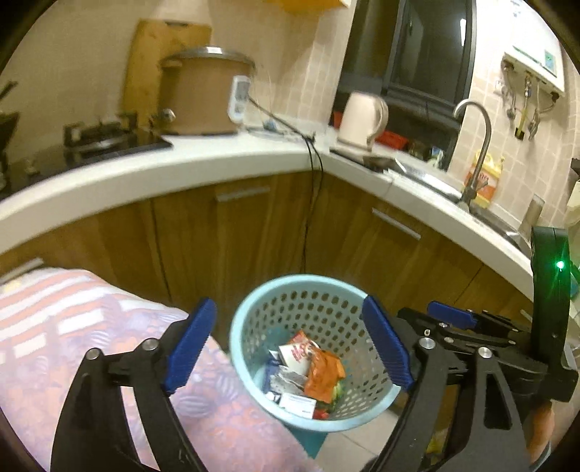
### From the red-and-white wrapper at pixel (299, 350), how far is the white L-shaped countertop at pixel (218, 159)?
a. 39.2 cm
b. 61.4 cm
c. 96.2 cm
a

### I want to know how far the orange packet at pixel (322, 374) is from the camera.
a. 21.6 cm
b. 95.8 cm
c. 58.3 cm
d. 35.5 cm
d

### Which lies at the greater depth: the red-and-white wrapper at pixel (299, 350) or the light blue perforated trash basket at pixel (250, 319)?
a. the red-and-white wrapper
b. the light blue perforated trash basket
a

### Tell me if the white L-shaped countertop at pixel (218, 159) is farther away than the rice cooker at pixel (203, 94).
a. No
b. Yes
a

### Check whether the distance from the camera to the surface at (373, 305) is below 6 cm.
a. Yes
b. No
b

